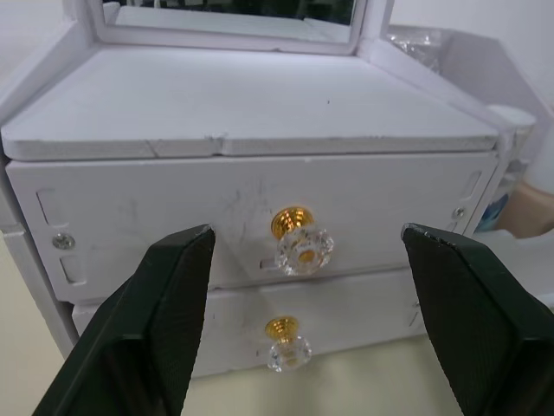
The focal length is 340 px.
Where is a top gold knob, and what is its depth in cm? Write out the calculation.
Position in the image: (299, 244)
Edges: (274, 217), (318, 268)
Size in the image = sqrt((318 - 274)^2 + (268 - 217)^2) = 67 px
Physical size ≈ 2.3 cm
Distance = focal length * physical size / size in the image = 340 * 2.3 / 67 = 11.7 cm
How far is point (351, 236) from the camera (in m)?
0.12
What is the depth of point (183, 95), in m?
0.12
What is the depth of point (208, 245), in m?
0.10
